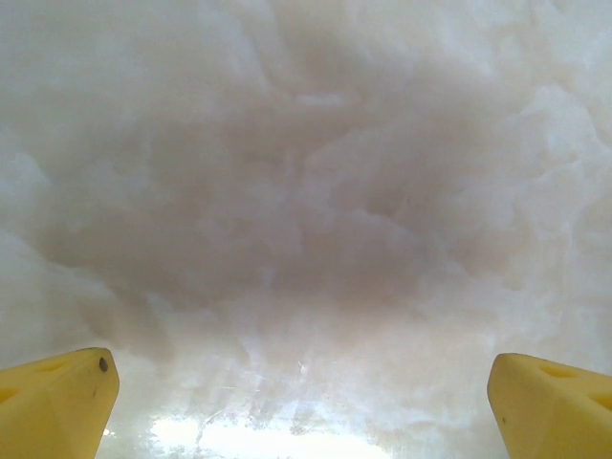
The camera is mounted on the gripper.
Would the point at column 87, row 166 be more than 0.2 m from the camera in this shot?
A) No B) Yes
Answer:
A) No
